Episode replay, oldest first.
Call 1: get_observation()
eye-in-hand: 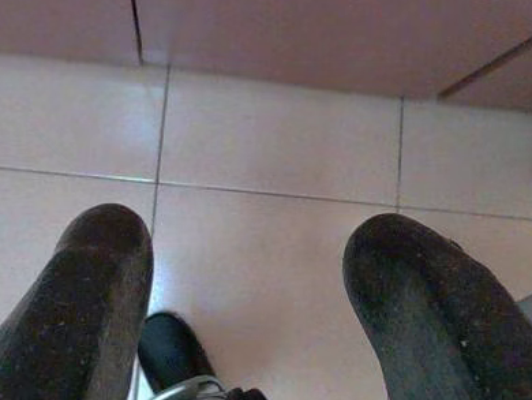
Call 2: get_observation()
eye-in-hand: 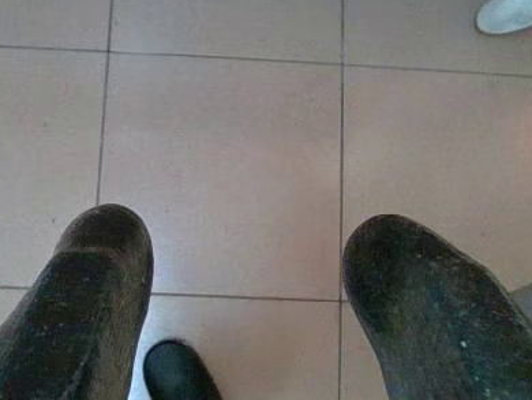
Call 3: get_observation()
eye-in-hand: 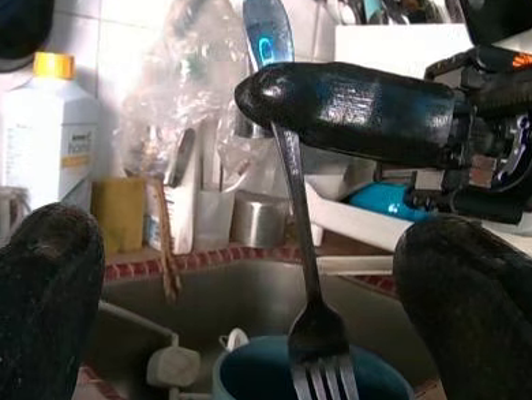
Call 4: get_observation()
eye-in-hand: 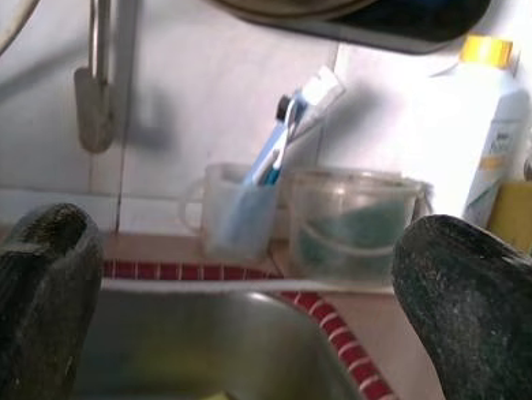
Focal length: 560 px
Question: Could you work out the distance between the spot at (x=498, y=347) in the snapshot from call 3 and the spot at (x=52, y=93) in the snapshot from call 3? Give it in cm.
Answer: 49.4 cm

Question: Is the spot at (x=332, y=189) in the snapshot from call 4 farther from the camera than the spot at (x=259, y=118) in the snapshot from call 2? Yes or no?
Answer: no

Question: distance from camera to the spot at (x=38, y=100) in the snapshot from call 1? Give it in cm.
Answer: 64.0 cm

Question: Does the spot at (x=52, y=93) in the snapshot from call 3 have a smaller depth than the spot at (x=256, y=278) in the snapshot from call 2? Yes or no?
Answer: yes

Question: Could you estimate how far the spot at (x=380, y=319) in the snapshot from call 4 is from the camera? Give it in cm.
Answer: 45.7 cm

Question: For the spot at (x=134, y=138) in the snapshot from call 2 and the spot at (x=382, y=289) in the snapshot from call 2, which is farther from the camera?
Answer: the spot at (x=134, y=138) in the snapshot from call 2

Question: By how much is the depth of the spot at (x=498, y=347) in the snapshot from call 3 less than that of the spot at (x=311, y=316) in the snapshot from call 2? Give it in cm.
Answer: 60.4 cm

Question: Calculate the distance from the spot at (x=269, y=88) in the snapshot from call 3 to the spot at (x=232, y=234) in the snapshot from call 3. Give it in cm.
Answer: 60.6 cm

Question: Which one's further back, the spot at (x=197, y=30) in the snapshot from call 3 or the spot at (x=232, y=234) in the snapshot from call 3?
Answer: the spot at (x=232, y=234) in the snapshot from call 3

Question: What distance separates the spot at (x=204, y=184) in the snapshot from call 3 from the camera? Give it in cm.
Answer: 69.9 cm

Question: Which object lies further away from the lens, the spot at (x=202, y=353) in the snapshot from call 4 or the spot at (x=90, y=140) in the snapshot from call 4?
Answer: the spot at (x=202, y=353) in the snapshot from call 4

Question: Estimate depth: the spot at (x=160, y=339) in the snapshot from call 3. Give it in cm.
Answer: 64.9 cm

